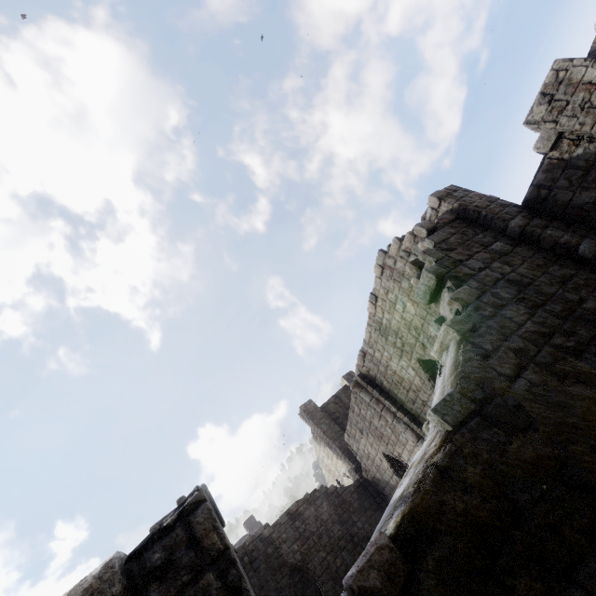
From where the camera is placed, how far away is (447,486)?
3.17 metres

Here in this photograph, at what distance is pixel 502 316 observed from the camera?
208 inches

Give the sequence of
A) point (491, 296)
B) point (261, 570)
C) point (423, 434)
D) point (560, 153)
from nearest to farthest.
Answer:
point (491, 296)
point (560, 153)
point (423, 434)
point (261, 570)

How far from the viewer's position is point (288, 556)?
17.8m

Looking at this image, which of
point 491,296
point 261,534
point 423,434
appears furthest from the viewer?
point 261,534

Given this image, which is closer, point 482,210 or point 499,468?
point 499,468

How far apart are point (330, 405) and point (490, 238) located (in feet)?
70.1

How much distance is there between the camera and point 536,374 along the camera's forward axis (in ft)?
14.1

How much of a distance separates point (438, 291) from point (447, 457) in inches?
151

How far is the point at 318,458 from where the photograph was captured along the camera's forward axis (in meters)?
27.1

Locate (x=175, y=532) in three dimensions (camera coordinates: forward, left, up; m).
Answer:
(2.55, 1.05, -2.00)

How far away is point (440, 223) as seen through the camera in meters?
7.92

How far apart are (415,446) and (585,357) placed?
39.0 feet

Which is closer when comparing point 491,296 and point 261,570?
point 491,296

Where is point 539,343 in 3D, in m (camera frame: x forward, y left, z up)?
(4.78, -3.87, -0.72)

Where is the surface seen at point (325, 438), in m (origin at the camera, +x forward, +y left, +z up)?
(23.42, -2.16, -11.02)

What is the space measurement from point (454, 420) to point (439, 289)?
3336mm

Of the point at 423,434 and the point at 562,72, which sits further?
the point at 423,434

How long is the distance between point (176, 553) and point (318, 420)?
23.3m

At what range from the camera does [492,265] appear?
21.1 feet

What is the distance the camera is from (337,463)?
24234 millimetres

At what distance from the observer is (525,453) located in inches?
135

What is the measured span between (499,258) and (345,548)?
19.8 meters
